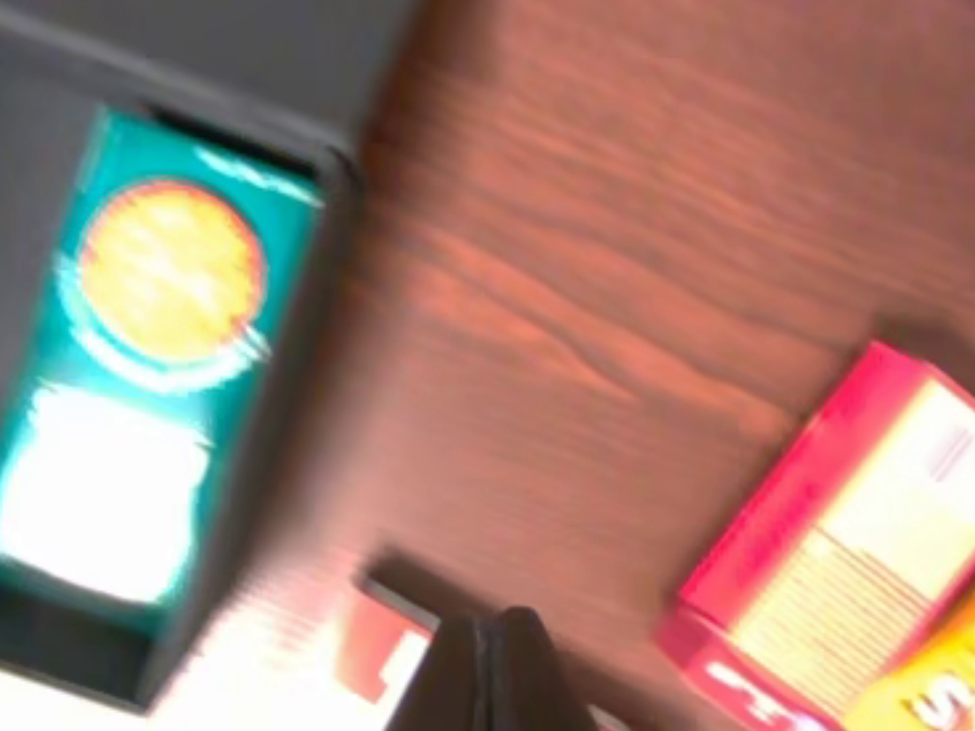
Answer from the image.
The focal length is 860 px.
In reality, the red carton at (x=899, y=486) is 74 millimeters wide.
The object referred to as the red carton at (x=899, y=486) is roughly 138 millimeters long.
From the viewpoint of this photo, the red carton at (x=899, y=486) is 295 millimeters away.
